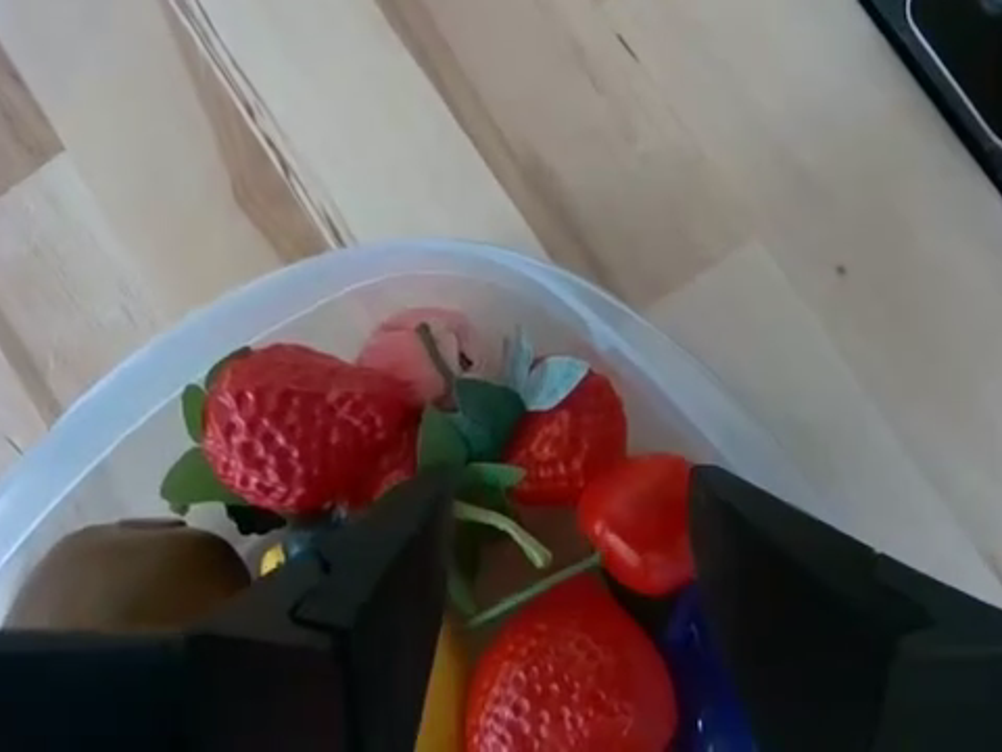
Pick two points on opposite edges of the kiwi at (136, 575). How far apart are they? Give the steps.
Physical size ~ 4.2 cm
Edge pixels: (28, 579), (247, 571)
Size in pixels = sqrt((247 - 28)**2 + (579 - 571)**2) = 219 px
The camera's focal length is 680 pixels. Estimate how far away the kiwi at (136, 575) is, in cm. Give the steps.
Depth = focal length * physical size / size in pixels = 680 * 4.2 / 219 = 13.0 cm
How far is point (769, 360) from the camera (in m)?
0.147
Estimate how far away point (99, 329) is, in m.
0.164
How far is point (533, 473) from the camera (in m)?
0.121
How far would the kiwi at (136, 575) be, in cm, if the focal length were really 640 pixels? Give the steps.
Depth = focal length * physical size / size in pixels = 640 * 4.2 / 219 = 12.3 cm
